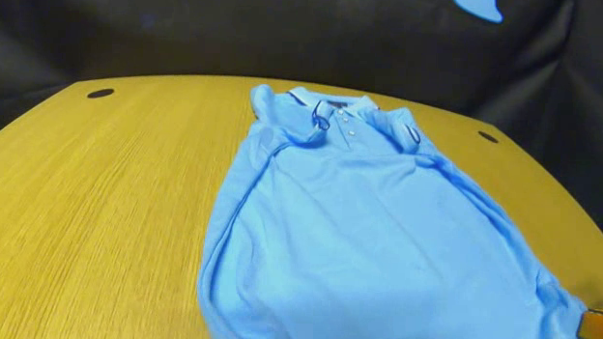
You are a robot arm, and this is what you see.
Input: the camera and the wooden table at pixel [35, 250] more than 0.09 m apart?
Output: yep
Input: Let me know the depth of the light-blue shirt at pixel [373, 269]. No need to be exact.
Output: I'd say 0.21 m.
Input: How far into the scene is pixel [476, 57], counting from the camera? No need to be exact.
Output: 0.64 m from the camera.
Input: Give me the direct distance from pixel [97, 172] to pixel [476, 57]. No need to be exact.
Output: Roughly 0.81 m in a straight line.
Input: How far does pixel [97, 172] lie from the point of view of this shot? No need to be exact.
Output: 0.27 m or so.
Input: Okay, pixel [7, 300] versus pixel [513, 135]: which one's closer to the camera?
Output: Pixel [7, 300] is nearer the lens.
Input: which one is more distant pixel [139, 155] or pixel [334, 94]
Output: The farther one is pixel [334, 94].
